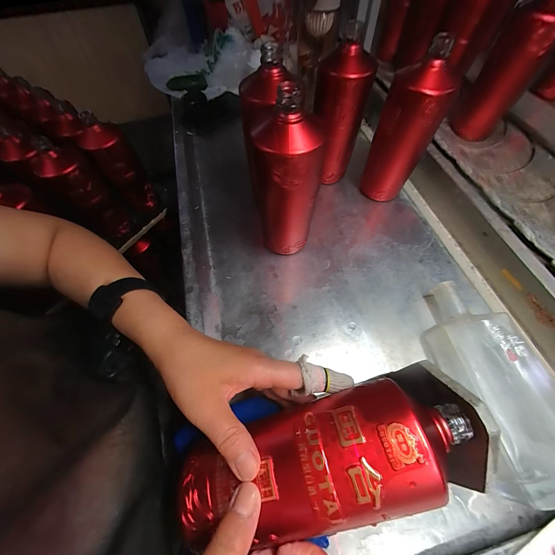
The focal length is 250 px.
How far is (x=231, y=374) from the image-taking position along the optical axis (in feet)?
0.646

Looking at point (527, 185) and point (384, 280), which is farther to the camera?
point (527, 185)

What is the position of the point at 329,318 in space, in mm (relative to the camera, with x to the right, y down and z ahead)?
(74, 57, 351)

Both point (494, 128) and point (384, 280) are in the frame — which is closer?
point (384, 280)

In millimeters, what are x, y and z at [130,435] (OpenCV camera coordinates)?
(-141, 151, 240)

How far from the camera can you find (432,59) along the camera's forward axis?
0.323 meters

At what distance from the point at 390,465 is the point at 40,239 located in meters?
0.368

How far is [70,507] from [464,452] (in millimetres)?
298

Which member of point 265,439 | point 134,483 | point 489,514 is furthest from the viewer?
point 489,514

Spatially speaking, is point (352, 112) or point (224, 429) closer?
point (224, 429)

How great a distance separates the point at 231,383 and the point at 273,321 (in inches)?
6.09

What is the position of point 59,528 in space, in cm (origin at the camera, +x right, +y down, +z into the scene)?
(-14.8, 17.1, 17.0)

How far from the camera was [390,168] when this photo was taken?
417 mm

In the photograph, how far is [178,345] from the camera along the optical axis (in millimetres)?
207

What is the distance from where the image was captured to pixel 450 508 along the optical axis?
252 millimetres

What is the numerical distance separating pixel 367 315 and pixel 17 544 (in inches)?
14.30

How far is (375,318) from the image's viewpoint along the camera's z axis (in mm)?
351

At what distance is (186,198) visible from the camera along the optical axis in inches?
18.24

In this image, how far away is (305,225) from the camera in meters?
0.359

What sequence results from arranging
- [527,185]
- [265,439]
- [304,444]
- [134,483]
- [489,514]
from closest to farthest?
[304,444] → [265,439] → [134,483] → [489,514] → [527,185]

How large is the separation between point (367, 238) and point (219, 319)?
10.95 inches

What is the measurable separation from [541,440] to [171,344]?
35.8 cm

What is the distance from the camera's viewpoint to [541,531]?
0.225m
